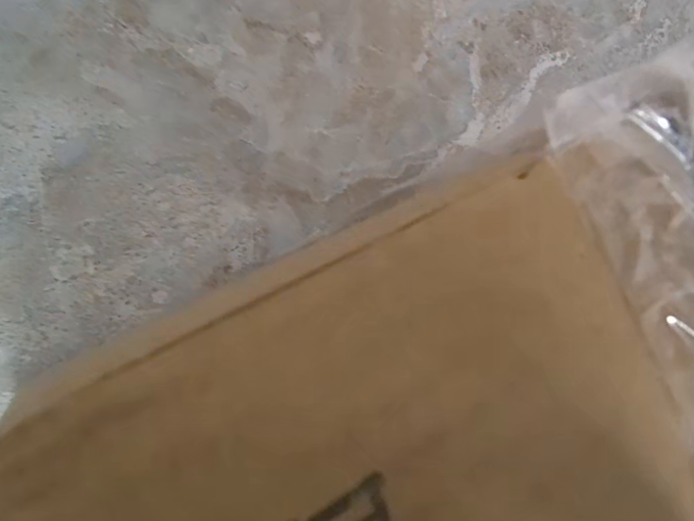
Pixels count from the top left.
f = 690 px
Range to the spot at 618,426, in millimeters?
About 93 millimeters
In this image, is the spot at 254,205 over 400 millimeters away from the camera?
No
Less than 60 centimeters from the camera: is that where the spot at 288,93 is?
Yes
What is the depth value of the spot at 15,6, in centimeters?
About 24.4 centimeters
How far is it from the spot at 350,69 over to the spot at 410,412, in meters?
About 0.237 meters
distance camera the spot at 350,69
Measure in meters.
About 0.299 meters
